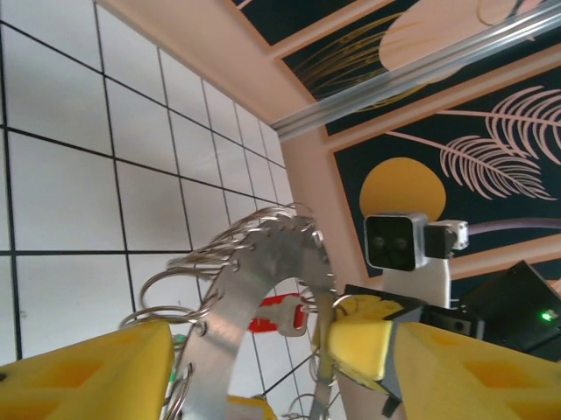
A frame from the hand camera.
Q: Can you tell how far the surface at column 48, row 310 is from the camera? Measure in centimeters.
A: Its depth is about 26 centimeters.
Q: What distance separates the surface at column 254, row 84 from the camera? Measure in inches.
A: It's about 27 inches away.
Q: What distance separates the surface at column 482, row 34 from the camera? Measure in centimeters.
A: Maybe 71 centimeters.
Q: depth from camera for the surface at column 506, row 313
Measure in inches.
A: 10 inches from the camera.
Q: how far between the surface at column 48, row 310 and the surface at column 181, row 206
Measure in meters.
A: It's about 0.20 meters.
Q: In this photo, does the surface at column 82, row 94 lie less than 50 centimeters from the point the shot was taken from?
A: yes
